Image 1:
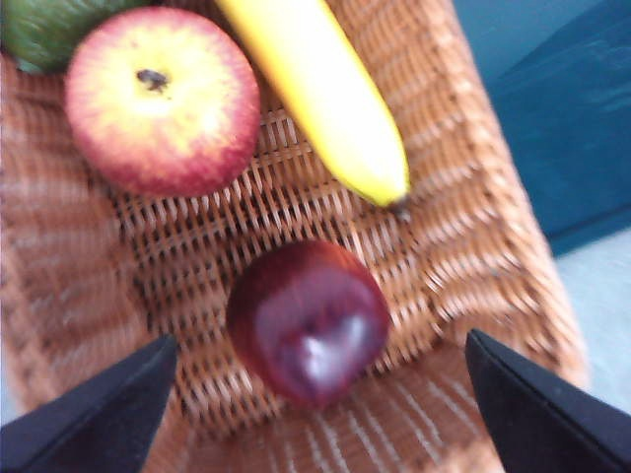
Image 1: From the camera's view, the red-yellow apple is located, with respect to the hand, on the left.
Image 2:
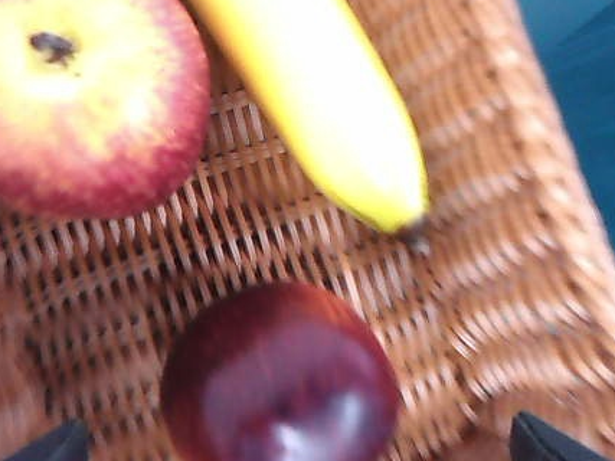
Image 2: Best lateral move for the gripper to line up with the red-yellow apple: left.
